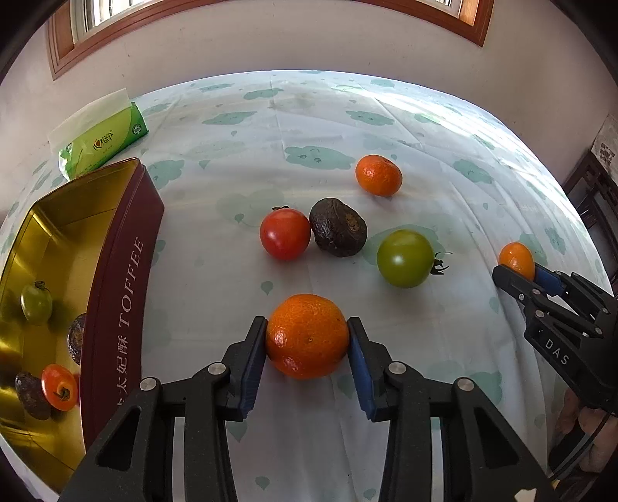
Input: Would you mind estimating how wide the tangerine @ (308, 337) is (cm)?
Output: 3.7 centimetres
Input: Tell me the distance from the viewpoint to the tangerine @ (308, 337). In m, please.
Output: 0.096 metres
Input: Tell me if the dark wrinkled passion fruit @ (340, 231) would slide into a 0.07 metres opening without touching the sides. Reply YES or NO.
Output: YES
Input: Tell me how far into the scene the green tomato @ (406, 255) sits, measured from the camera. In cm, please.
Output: 12.3 centimetres
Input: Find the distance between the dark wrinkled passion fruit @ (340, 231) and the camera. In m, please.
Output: 0.136 metres
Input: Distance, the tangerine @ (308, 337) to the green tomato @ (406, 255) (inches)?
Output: 2.7 inches
